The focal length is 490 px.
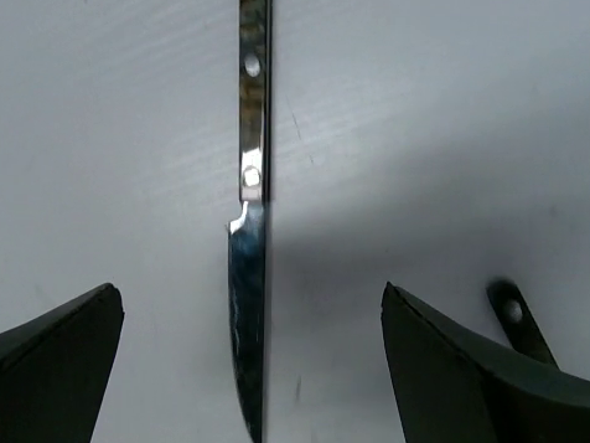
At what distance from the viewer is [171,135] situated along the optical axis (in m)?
0.229

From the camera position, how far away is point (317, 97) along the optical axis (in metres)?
0.214

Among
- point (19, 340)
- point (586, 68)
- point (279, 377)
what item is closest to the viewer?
point (19, 340)

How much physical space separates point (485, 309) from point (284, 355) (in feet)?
0.304

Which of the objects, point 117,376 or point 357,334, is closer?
point 357,334

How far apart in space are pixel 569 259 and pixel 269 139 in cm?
13.6

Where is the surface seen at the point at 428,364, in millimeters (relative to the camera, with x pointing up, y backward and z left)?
(-32, -107, -29)

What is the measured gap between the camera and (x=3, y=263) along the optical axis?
25.5cm

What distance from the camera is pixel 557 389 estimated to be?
7.4cm

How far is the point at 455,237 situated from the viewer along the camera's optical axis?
210 millimetres

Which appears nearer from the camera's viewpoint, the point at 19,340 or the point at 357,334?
the point at 19,340

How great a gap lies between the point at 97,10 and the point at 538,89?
19.9 cm

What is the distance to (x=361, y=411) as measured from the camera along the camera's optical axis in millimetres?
226

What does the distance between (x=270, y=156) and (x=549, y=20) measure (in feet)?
0.403

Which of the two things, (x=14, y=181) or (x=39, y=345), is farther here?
(x=14, y=181)

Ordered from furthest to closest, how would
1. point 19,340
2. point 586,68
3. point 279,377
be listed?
point 279,377, point 586,68, point 19,340

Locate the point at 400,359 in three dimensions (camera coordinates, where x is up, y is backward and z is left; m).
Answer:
(-0.037, -0.129, -0.028)

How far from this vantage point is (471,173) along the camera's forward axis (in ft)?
0.675

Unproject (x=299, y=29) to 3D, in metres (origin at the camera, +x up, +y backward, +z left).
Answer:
(0.083, -0.212, -0.002)

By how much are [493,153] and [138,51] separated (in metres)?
0.165

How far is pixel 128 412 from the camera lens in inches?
9.86

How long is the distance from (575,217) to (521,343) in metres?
0.055

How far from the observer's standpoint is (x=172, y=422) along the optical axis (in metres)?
0.246
